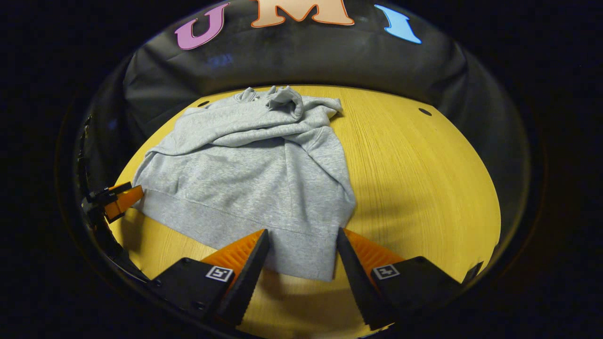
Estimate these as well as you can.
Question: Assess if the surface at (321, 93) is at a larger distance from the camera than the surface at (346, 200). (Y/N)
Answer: Y

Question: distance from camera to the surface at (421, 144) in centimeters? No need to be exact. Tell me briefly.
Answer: About 24 centimetres.

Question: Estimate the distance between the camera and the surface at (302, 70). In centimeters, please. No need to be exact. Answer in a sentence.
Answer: It's about 45 centimetres away.

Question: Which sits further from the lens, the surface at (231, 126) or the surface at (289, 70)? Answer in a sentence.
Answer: That would be the surface at (289, 70).

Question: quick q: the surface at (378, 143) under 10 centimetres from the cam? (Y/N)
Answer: N

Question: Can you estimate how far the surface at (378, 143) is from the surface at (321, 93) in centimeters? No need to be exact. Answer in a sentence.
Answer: I get 31 centimetres.

